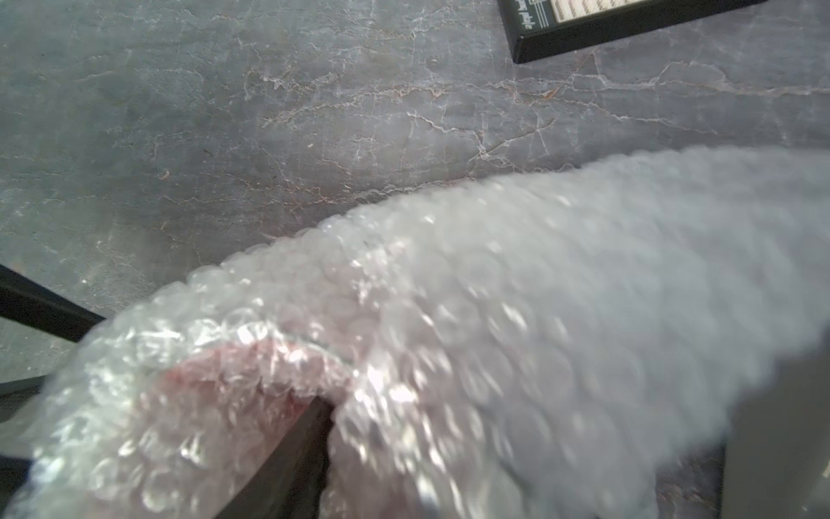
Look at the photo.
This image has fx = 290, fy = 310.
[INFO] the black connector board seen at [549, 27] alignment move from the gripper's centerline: 8.2 cm to the right, then 12.2 cm up
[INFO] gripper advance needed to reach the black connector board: 14.6 cm
